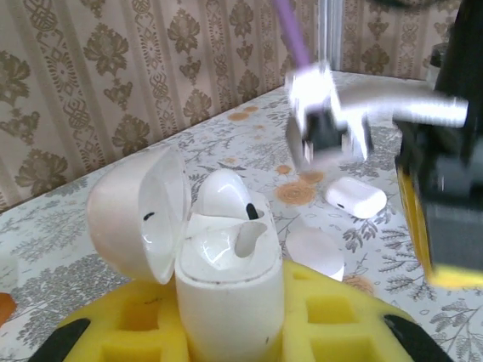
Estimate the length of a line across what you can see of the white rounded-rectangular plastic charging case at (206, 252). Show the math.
Physical size ≈ 4.5 cm
Endpoints: (124, 162), (280, 332)
Size in pixels = √((280 − 124)² + (332 − 162)²) = 231 px
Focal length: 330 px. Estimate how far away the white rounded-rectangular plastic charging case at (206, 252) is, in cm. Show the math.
Depth = focal length × physical size / size in pixels = 330 × 4.5 / 231 = 6.4 cm
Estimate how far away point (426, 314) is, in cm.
23.8
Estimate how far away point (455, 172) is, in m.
0.14
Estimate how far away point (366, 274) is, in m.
0.28
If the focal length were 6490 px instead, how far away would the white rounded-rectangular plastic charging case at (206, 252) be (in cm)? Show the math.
Depth = focal length × physical size / size in pixels = 6490 × 4.5 / 231 = 126.4 cm
